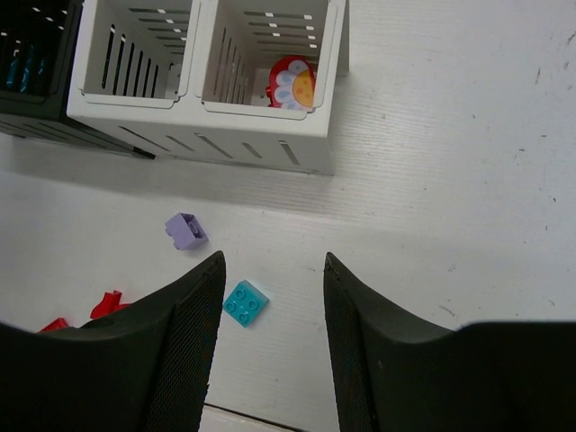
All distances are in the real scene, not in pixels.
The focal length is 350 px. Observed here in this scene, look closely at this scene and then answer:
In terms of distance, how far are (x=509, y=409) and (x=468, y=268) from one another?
0.328 metres

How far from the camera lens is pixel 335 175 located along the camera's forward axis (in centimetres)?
34.6

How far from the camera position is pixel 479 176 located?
1.064 ft

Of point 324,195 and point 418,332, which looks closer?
point 418,332

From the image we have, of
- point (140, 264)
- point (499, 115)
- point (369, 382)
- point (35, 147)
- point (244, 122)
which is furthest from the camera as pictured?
point (35, 147)

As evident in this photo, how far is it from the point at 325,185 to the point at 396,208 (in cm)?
7.1

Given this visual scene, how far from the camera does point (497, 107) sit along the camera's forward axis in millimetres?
324

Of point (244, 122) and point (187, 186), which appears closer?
point (244, 122)

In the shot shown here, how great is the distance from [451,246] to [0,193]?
501mm

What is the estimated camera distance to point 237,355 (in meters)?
0.355

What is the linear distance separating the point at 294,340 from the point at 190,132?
218 millimetres

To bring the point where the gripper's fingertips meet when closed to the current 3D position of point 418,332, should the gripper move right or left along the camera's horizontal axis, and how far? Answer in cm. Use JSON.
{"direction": "right", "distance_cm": 3.2}

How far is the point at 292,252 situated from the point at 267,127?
15.6cm

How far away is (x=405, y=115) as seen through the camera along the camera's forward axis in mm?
338

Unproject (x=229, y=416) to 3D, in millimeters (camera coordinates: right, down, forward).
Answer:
(-60, 196, 352)

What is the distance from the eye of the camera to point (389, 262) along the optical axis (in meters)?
0.335

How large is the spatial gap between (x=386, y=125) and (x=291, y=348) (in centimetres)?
23.7

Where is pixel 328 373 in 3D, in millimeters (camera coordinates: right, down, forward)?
(39, 148, 340)

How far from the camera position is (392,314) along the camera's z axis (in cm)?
8.5

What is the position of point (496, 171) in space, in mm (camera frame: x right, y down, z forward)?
(192, -46, 322)

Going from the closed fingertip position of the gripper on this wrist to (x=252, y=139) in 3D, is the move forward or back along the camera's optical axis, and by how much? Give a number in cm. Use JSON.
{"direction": "forward", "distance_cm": 9.8}

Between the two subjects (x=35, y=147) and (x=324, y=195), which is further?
(x=35, y=147)

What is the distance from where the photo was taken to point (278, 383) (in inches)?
13.68

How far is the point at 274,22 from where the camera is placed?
257mm

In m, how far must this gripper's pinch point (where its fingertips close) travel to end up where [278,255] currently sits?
0.204

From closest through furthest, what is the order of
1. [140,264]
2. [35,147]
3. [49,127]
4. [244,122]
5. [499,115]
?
[244,122] → [49,127] → [499,115] → [140,264] → [35,147]

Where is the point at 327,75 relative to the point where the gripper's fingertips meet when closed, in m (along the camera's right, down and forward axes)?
(0.031, -0.108, 0.070)
